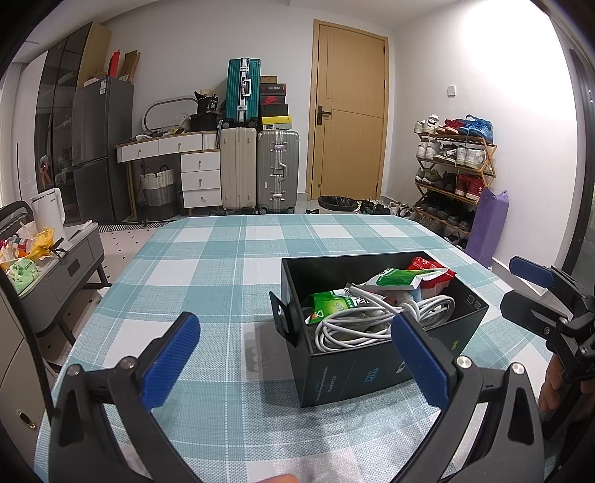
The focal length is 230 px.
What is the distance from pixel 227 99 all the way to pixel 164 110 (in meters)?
0.762

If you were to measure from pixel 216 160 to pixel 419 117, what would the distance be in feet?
6.537

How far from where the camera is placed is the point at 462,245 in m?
1.309

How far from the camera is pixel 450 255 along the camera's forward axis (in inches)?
16.56

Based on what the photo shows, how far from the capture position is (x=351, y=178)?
2.512m

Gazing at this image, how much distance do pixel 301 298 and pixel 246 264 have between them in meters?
0.143

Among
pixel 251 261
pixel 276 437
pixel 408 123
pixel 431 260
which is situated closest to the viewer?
pixel 276 437

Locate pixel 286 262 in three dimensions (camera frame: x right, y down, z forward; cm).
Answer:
(-0.9, 1.4, 21.5)

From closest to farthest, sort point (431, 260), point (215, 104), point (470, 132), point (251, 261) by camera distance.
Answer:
point (431, 260), point (251, 261), point (470, 132), point (215, 104)

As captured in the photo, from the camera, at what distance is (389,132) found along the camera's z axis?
230.2 centimetres

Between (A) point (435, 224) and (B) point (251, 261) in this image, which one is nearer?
(B) point (251, 261)

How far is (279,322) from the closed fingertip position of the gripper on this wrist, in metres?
0.040

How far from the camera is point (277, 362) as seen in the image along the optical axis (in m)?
0.192

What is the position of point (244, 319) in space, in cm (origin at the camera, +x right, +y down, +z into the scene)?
(-5.7, 8.0, 24.1)

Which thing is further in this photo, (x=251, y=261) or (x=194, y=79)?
(x=194, y=79)

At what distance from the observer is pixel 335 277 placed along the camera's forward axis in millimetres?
238

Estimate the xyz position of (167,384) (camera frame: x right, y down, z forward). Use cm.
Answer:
(-4.5, 4.8, 6.0)

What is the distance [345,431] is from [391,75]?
305.9cm

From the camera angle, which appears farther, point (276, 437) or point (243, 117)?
point (243, 117)

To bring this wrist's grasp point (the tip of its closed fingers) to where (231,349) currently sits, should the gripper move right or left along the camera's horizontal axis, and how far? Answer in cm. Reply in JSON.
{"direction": "left", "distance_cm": 6.3}

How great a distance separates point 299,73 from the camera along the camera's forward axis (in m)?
1.843

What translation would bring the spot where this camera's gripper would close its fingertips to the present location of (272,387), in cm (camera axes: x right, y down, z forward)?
(-2.0, 8.3, 3.5)

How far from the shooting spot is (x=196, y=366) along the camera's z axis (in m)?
0.174

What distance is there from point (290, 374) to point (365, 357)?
0.082 m

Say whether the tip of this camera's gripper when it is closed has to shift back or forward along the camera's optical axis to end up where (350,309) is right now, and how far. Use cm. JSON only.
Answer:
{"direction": "forward", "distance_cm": 3.1}

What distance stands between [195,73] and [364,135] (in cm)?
195.2

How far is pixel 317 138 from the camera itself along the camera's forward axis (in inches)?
87.68
